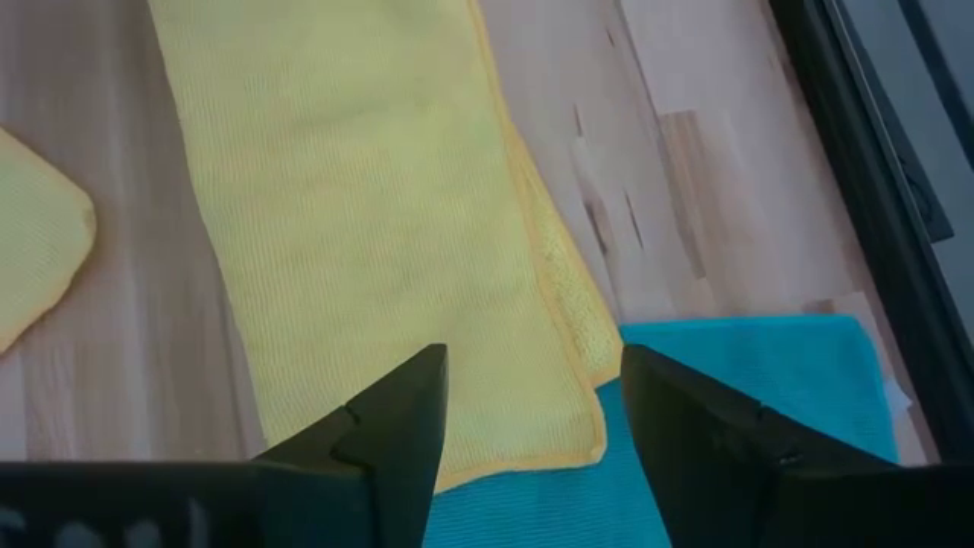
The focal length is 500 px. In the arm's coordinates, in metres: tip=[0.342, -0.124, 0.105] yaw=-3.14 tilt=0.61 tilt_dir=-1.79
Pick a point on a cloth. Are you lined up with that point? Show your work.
Cloth: pixel (393, 248)
Where the gripper would land, going straight down: (473, 378)
Offset right in the picture ≈ -0.038 m
Offset up in the picture ≈ 0.058 m
Picture right, in the arm's axes = (cos(yaw), sin(yaw)) = (cos(-3.14), sin(-3.14)) = (-1.000, -0.002)
Picture up, in the arm's axes = (-sin(yaw), cos(yaw)) = (0.002, -1.000)
Move = offset right × picture right + offset up × picture up = -0.038 × (-1.000, -0.002) + 0.058 × (0.002, -1.000) = (0.038, -0.058) m
New position = tip + move = (0.342, -0.124) + (0.038, -0.058) = (0.380, -0.182) m
Length of the move = √(0.038² + (-0.058)²) = 0.069 m
Lined up (within 0.02 m)? 0.069 ≥ 0.02, so no
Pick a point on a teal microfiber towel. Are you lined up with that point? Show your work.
Teal microfiber towel: pixel (796, 360)
Where the gripper would land, going straight down: (473, 378)
Offset right in the picture ≈ 0.162 m
Offset up in the picture ≈ 0.010 m
Picture right, in the arm's axes = (cos(yaw), sin(yaw)) = (cos(-3.14), sin(-3.14)) = (-1.000, -0.002)
Picture up, in the arm's axes = (-sin(yaw), cos(yaw)) = (0.002, -1.000)
Move = offset right × picture right + offset up × picture up = 0.162 × (-1.000, -0.002) + 0.010 × (0.002, -1.000) = (-0.162, -0.010) m
New position = tip + move = (0.342, -0.124) + (-0.162, -0.010) = (0.180, -0.134) m
Length of the move = √((-0.162)² + (-0.010)²) = 0.162 m
Lined up (within 0.02 m)? 0.162 ≥ 0.02, so no
